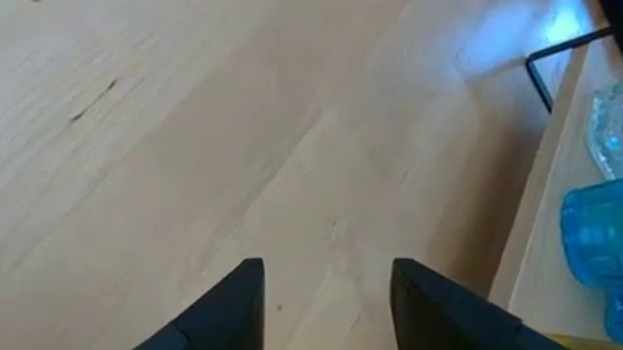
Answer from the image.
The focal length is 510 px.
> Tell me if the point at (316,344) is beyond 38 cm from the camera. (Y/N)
N
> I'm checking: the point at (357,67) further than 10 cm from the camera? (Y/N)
Y
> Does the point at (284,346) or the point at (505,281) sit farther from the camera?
The point at (505,281) is farther.
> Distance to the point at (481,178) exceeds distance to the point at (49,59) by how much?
That's about 17 cm.
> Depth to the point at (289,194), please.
Around 21 cm.
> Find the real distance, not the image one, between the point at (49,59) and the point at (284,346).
They're about 13 cm apart.
